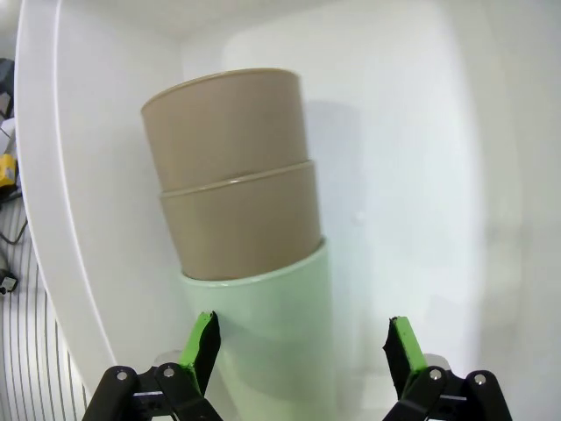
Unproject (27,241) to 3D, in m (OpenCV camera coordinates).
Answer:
(-0.520, 0.036, 0.499)

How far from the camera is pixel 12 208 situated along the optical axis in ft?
1.722

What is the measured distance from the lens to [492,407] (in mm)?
63

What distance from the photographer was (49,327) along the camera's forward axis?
44.1 cm

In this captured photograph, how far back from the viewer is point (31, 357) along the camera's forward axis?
42.1 centimetres

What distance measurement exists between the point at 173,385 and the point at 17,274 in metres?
0.642

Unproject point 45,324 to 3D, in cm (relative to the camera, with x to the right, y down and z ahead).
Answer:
(-43.1, 18.4, 44.3)

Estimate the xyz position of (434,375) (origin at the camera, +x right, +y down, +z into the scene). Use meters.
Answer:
(0.050, 0.049, 0.084)

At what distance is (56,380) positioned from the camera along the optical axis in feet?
1.359

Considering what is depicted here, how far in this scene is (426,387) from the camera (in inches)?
3.14

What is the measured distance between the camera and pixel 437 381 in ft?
0.267

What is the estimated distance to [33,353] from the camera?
0.423 meters

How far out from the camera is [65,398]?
1.350ft
